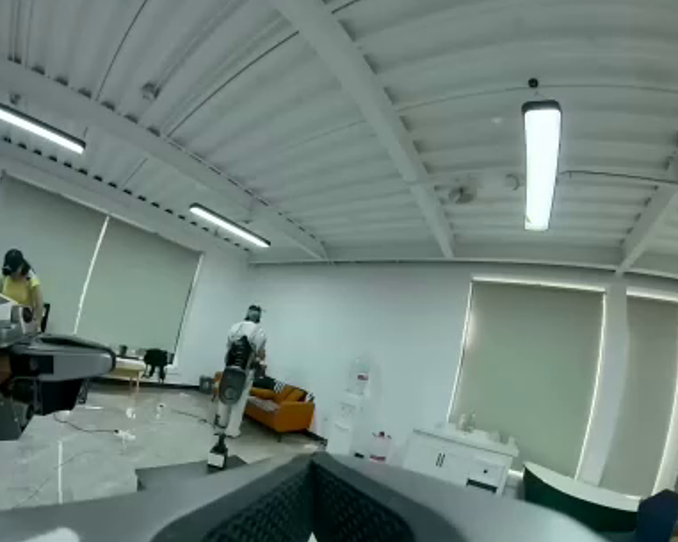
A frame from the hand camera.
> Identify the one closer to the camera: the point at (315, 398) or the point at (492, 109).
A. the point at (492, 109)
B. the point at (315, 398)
A
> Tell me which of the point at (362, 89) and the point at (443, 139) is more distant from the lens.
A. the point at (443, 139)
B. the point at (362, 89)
A
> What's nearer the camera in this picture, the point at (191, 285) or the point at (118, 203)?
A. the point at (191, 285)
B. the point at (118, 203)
B
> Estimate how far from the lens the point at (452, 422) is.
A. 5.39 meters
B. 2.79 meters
B
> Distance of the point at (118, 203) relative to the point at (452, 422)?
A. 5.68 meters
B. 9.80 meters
A
